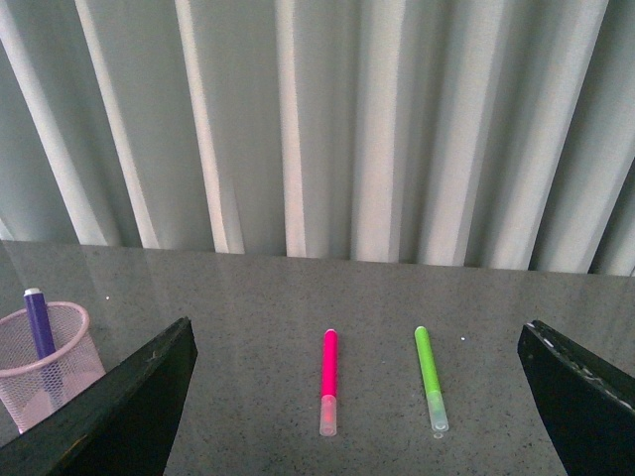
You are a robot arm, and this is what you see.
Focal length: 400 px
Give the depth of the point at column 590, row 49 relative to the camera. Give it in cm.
45.2cm

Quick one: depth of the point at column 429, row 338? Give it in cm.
48.4cm

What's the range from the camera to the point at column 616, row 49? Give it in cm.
46.9cm

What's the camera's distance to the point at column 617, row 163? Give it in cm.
51.3cm

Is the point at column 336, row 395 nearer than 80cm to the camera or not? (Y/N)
Y

